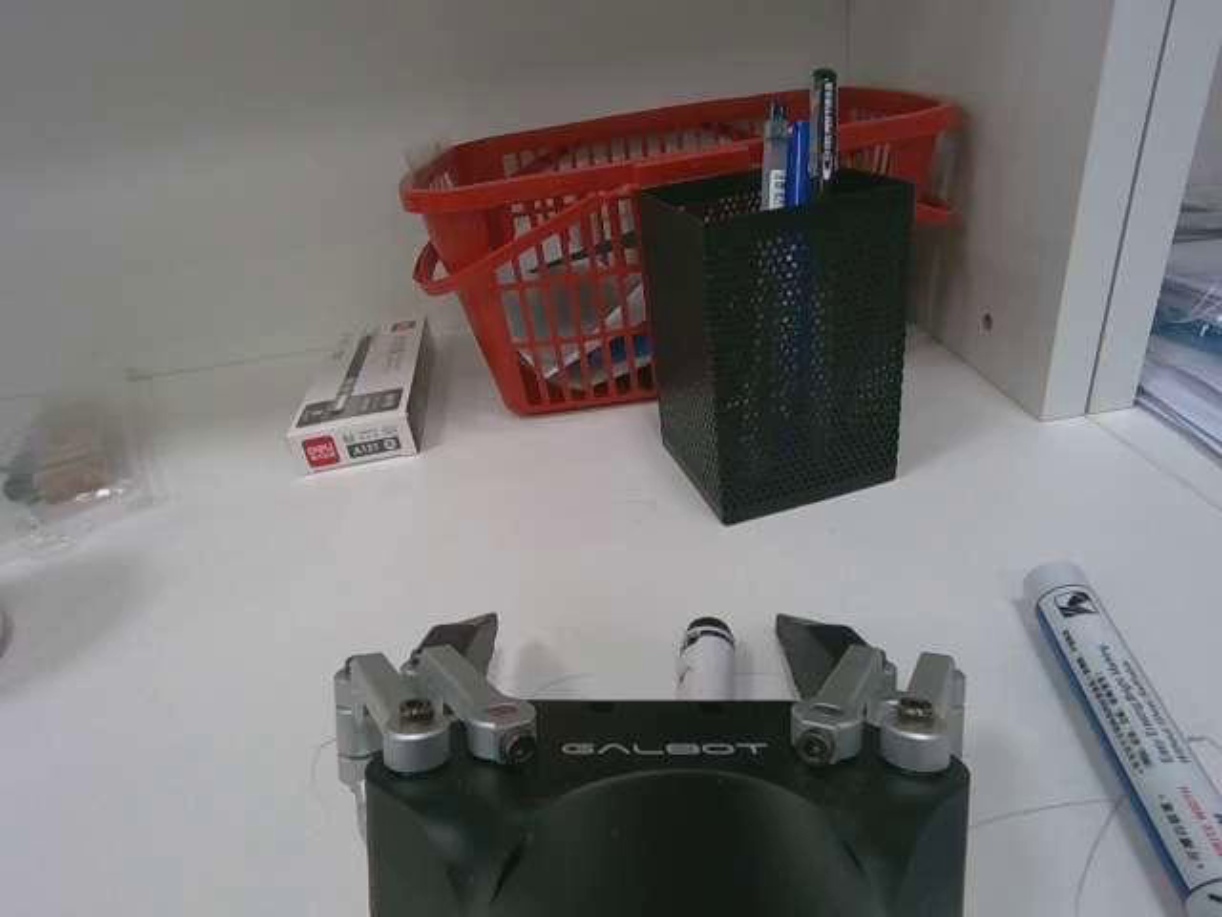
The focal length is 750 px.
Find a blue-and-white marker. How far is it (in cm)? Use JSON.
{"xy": [1127, 717], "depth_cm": 16.8}
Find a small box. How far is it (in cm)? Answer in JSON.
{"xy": [359, 392], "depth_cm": 37.7}
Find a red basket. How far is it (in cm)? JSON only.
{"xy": [575, 230], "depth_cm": 31.6}
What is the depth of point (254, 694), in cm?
23.3
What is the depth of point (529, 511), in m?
0.302
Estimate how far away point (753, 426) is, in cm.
25.9
